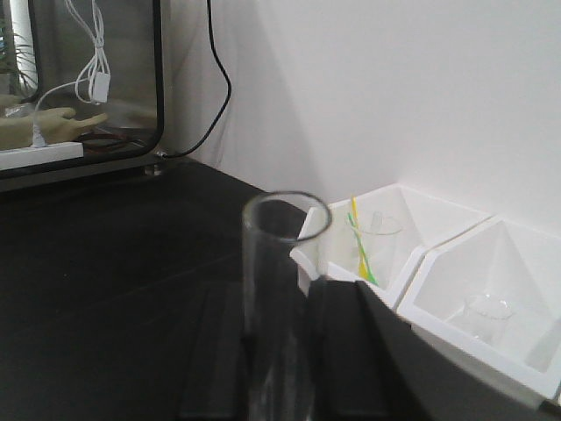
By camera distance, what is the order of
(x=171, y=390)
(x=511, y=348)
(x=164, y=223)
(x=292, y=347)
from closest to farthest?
1. (x=171, y=390)
2. (x=292, y=347)
3. (x=511, y=348)
4. (x=164, y=223)

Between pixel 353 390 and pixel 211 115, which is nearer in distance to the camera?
pixel 353 390

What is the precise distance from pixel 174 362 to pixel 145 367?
0.411 metres

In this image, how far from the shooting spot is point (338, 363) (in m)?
0.084

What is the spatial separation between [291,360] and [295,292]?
0.015 metres

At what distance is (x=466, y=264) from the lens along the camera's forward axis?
0.532 meters

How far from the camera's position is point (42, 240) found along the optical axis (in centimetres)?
72.0

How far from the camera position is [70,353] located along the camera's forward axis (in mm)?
481

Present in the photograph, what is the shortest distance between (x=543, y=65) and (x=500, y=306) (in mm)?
313

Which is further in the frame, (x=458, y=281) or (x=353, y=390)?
(x=458, y=281)

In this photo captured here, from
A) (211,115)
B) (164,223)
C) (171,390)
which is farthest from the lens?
(211,115)

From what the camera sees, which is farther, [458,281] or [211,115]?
[211,115]

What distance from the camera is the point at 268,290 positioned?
99 millimetres

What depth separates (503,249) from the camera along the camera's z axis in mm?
599

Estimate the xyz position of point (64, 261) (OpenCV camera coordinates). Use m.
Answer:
(-0.325, 0.099, 0.662)

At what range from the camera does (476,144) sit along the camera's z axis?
618 millimetres

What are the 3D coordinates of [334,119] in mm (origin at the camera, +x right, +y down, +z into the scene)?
(100, -141, 798)

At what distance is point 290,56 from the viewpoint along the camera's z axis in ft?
2.798

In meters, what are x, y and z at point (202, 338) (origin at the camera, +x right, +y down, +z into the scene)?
(-0.016, 0.029, 0.091)

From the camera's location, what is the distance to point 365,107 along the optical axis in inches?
29.25

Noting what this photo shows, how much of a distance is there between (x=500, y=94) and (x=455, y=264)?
24.3 cm

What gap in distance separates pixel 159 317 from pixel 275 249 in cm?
50.6

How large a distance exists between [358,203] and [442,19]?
0.287m
